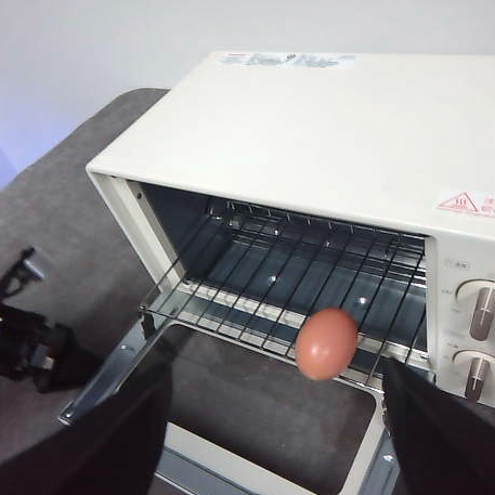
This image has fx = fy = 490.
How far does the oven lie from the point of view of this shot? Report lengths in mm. 369 millimetres
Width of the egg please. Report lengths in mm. 46 millimetres
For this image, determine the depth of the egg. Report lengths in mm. 369 millimetres
